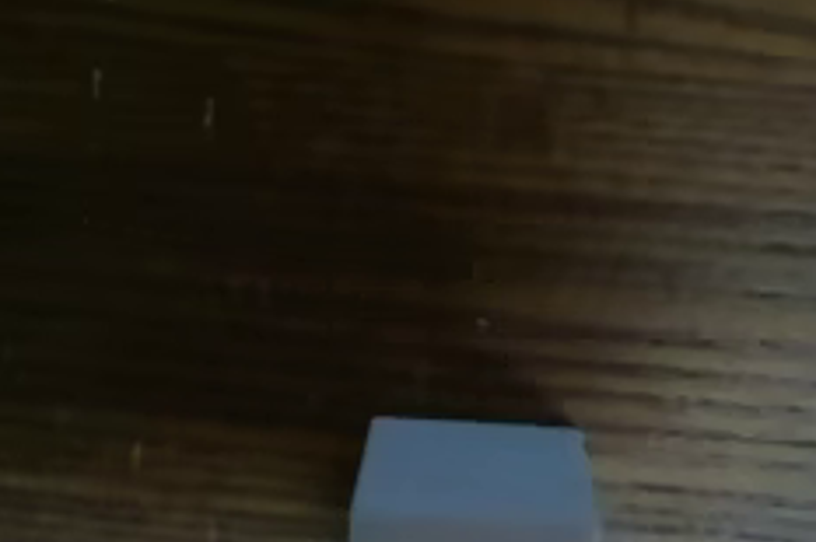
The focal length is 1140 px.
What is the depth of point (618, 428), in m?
0.142
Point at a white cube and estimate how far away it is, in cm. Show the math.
Position in the image: (471, 505)
Edge pixels: (351, 524), (597, 524)
Size in pixels = 597 - 351 = 246 px
Physical size ≈ 2.6 cm
Depth = focal length * physical size / size in pixels = 1140 * 2.6 / 246 = 12.0 cm
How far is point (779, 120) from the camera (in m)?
0.133
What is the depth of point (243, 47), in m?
0.129
